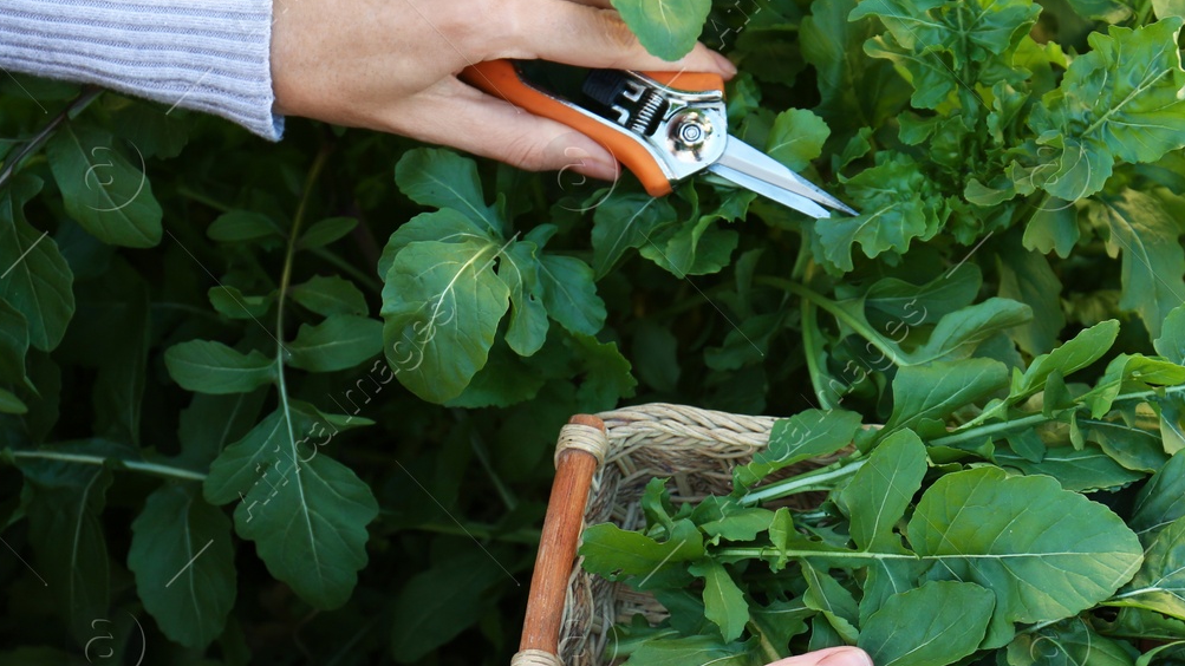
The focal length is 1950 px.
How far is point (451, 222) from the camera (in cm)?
71.4
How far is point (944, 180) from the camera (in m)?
0.74
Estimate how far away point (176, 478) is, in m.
0.82
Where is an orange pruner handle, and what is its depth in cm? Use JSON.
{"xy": [584, 122], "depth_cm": 70.4}
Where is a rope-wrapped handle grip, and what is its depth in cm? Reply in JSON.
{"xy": [555, 561], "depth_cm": 68.9}
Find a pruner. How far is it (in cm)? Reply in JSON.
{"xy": [652, 126], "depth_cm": 70.3}
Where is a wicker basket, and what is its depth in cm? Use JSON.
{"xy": [614, 495], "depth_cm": 74.8}
